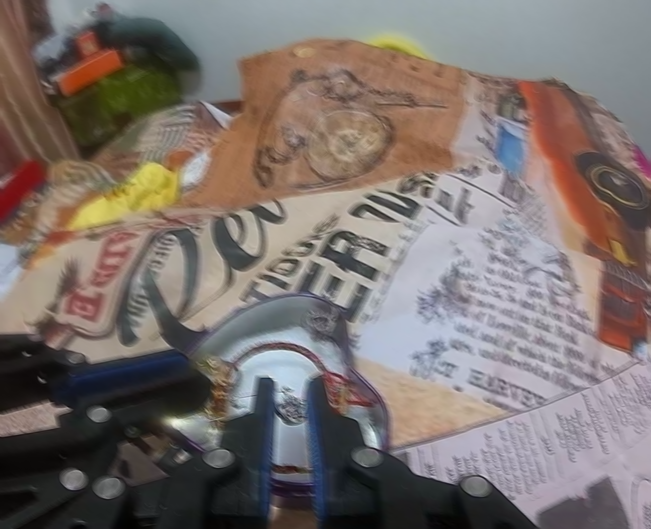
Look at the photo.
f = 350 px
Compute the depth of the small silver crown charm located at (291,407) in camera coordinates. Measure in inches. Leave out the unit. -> 5.5
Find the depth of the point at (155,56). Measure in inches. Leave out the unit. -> 49.8
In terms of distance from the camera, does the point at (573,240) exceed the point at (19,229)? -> No.
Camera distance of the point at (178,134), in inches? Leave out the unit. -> 35.2
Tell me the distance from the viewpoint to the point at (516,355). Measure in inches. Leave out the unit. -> 7.0
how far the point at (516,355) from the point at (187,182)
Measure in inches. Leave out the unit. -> 22.7
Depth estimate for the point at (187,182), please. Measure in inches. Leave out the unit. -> 23.1
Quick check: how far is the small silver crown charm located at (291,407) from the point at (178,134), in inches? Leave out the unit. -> 37.7
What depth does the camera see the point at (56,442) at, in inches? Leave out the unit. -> 2.6
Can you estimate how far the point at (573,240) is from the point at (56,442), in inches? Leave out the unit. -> 17.6
